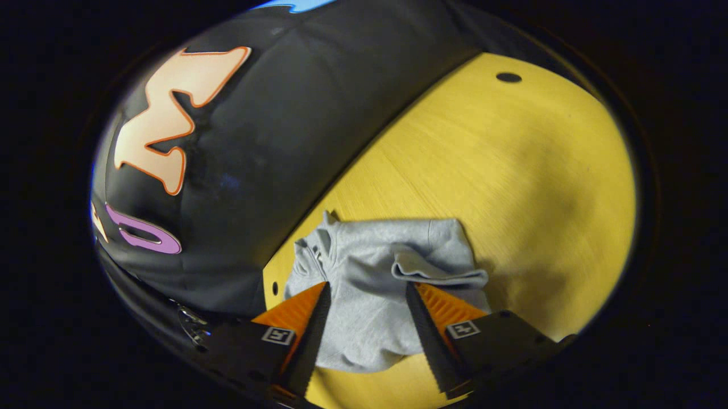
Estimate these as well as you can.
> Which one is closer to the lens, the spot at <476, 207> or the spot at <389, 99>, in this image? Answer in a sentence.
That's the spot at <476, 207>.
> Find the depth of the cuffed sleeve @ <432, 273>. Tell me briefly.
Somewhere near 15.2 cm.
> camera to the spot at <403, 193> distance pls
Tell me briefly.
Roughly 28.0 cm.
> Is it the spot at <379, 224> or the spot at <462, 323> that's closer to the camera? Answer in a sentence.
The spot at <462, 323> is closer.
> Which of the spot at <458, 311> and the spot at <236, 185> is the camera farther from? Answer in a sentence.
The more distant is the spot at <236, 185>.
